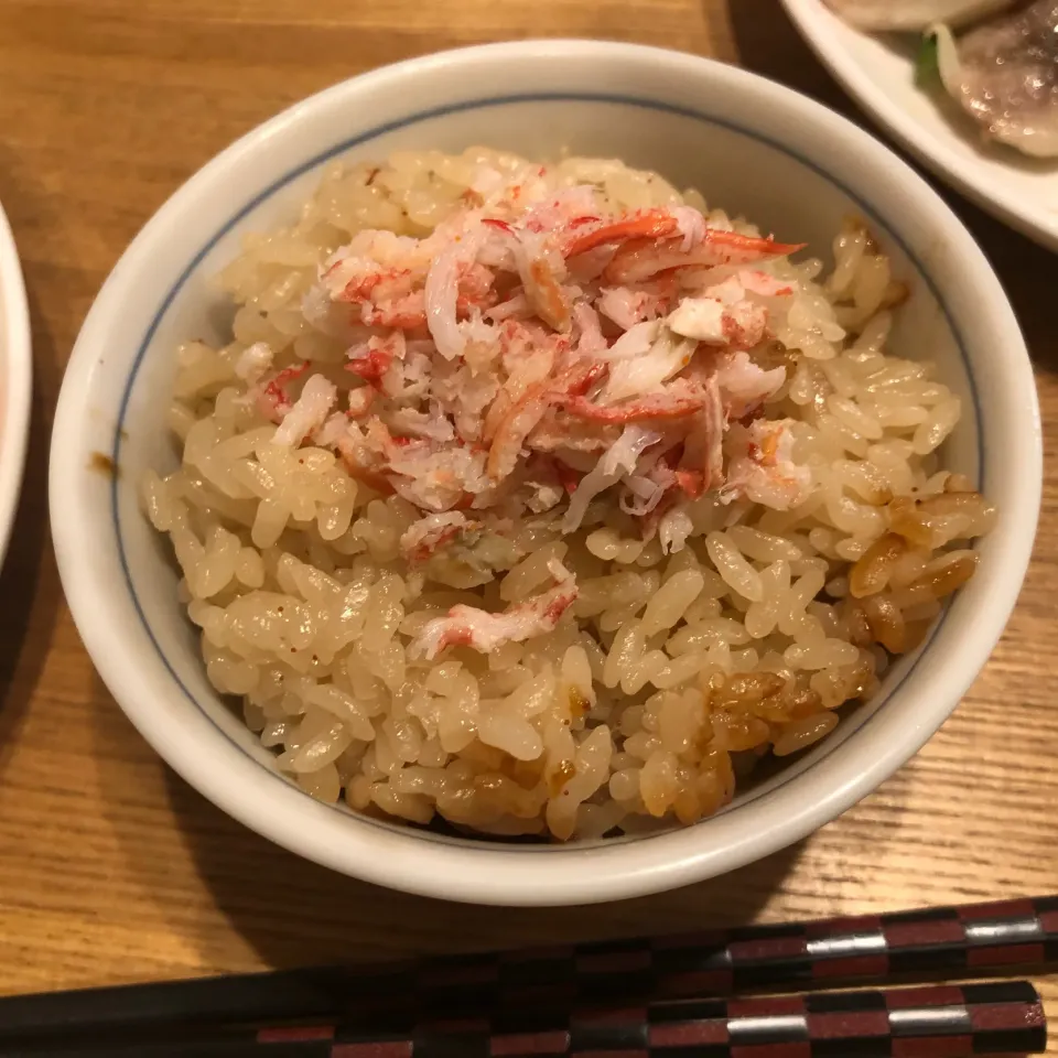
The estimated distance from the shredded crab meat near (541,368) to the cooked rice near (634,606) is 0.030 m.
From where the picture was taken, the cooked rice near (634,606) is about 0.186 m away.
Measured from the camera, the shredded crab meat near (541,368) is 0.181 m away.
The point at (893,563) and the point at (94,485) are 0.096 m apart.
